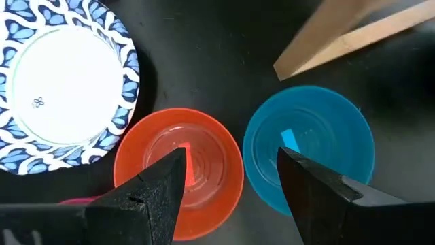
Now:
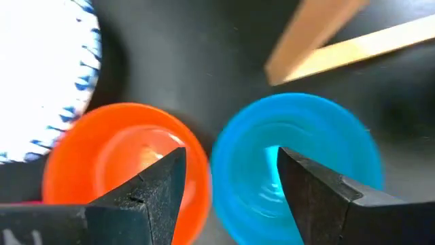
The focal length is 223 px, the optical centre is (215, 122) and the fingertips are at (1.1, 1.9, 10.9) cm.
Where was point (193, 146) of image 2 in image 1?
[224, 136]
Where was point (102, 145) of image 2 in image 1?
[148, 144]
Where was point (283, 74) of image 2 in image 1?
[292, 72]
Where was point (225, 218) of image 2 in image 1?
[259, 190]
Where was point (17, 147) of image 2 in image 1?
[82, 152]
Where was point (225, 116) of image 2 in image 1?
[246, 110]
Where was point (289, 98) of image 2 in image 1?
[298, 91]
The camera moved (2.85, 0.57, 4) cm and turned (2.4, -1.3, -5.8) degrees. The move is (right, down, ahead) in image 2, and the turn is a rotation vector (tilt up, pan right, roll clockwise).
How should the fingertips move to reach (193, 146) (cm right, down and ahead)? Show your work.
Match in image 1: (224, 136)
Lens distortion: small
Without the rotation = (224, 136) rotated by (-2.4, 1.3, 5.8) degrees = (227, 147)
Shift in x = 227 - 193 = 34 px
Pixels from centre = 227 - 215 = 12 px
Depth = (focal length * move right - pixels from centre * move ahead) / shift = (223 * 2.85 - 12 * 4) / 34 = (635.55 - 48) / 34 = 587.55 / 34 = 17.3 cm
Right of the camera = (x - centre x) * depth / focal length = (193 - 215) * 17.3 / 223 = -1.7 cm
Down from the camera = (y - centre y) * depth / focal length = (146 - 122) * 17.3 / 223 = 1.9 cm
From the fingertips = (right, down, depth) - fingertips = (-1.7, 1.9, 17.3) - (1.1, 1.9, 10.9) = (-2.8, 0.0, 6.4) cm
Between the fingers? no
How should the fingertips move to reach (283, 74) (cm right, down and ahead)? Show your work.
Match in image 1: (292, 72)
Lens distortion: small
Without the rotation = (292, 72) rotated by (-2.4, 1.3, 5.8) degrees = (301, 90)
Shift in x = 301 - 283 = 18 px
Pixels from centre = 301 - 215 = 86 px
Depth = (focal length * move right - pixels from centre * move ahead) / shift = (223 * 2.85 - 86 * 4) / 18 = (635.55 - 344) / 18 = 291.55 / 18 = 16.2 cm
Right of the camera = (x - centre x) * depth / focal length = (283 - 215) * 16.2 / 223 = 4.9 cm
Down from the camera = (y - centre y) * depth / focal length = (74 - 122) * 16.2 / 223 = -3.5 cm
From the fingertips = (right, down, depth) - fingertips = (4.9, -3.5, 16.2) - (1.1, 1.9, 10.9) = (3.8, -5.4, 5.3) cm
Between the fingers? no
